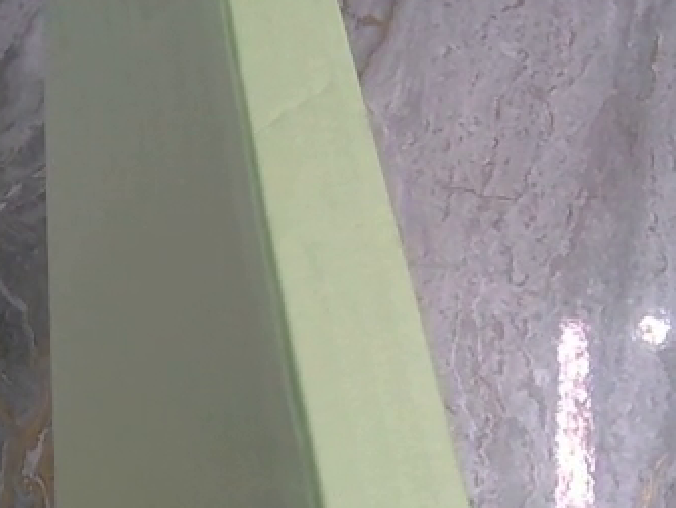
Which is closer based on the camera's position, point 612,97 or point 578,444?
point 578,444

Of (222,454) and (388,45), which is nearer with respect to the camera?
(222,454)

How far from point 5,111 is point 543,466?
172 mm

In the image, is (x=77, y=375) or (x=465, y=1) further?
(x=465, y=1)

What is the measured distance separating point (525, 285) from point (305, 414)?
0.530 feet

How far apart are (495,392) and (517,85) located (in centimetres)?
10.0

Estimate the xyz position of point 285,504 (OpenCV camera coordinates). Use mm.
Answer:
(-4, 21, 65)

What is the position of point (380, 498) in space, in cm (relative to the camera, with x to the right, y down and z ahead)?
(0.4, 2.2, 7.0)

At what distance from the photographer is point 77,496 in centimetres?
6.8

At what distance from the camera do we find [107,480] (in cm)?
6.8

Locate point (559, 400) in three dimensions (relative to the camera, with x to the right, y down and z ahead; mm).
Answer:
(57, 38, 208)

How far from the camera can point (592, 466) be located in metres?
0.202

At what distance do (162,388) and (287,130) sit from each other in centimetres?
3.2

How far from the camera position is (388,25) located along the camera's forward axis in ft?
0.832

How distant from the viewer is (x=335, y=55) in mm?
97

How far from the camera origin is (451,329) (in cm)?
21.2

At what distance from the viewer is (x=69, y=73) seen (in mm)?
92

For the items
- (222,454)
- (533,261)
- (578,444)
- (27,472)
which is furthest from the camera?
(533,261)

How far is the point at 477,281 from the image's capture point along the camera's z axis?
0.719 feet

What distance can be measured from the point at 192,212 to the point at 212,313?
0.037 feet

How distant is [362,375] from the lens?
0.075 metres

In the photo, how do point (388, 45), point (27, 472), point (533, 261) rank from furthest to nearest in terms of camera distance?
point (388, 45), point (533, 261), point (27, 472)
